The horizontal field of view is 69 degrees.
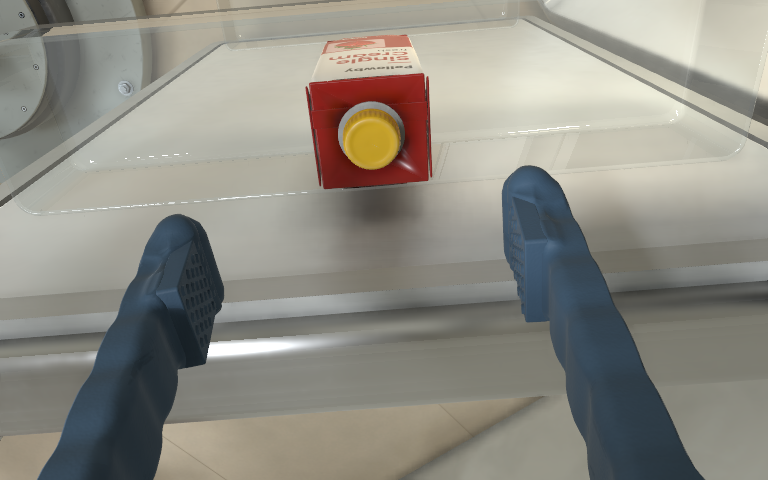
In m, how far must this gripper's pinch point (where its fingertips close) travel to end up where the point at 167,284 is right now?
0.059

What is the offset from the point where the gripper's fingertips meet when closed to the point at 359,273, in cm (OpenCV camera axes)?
(-0.3, 1.5, 7.4)

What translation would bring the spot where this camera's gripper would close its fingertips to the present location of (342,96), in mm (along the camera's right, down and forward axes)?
(-11, -66, 83)

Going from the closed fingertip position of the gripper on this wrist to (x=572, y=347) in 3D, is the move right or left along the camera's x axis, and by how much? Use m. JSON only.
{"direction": "right", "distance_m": 0.045}

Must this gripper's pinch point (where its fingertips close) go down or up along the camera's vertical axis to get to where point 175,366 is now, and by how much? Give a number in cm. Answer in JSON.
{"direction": "down", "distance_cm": 3.2}

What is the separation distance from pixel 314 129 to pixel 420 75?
57 mm

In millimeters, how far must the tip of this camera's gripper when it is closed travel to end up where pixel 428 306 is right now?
76

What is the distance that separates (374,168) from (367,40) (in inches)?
4.70

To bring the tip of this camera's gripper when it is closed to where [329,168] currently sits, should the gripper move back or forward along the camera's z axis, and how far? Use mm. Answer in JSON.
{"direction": "forward", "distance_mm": 100}

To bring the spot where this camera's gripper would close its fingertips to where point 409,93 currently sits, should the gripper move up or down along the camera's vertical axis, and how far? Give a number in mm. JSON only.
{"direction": "up", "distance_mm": 68}

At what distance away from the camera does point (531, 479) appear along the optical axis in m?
1.251

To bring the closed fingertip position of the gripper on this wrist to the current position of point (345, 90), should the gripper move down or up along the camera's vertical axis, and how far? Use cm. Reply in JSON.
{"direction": "up", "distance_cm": 6.9}

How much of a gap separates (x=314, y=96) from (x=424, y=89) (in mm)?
51

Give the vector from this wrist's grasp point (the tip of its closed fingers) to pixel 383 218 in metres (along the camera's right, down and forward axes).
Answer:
(0.008, -0.011, 0.125)

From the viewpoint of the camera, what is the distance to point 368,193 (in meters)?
0.333

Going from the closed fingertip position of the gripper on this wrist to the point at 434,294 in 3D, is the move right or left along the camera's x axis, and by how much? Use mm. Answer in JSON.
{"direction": "right", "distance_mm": 30}

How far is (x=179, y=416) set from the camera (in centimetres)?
25.2

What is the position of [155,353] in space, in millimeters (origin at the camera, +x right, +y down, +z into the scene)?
(-52, 26, 128)

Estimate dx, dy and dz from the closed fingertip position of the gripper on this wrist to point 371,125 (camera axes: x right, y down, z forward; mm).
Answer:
(3, -51, 75)

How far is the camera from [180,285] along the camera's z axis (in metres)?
0.142
